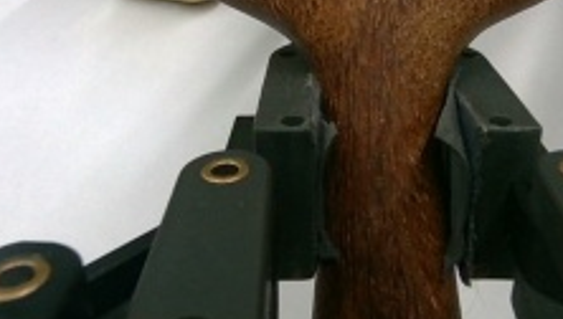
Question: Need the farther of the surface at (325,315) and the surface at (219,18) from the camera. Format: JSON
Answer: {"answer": "surface at (219,18)"}

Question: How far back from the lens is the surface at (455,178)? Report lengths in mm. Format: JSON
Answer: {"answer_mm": 82}

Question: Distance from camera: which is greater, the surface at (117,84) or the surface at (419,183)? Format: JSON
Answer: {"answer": "surface at (117,84)"}

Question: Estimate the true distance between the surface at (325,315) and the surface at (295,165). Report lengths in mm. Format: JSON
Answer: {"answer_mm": 25}

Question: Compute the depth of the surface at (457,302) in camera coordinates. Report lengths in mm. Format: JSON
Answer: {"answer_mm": 88}

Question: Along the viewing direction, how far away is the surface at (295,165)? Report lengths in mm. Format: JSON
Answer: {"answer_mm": 81}

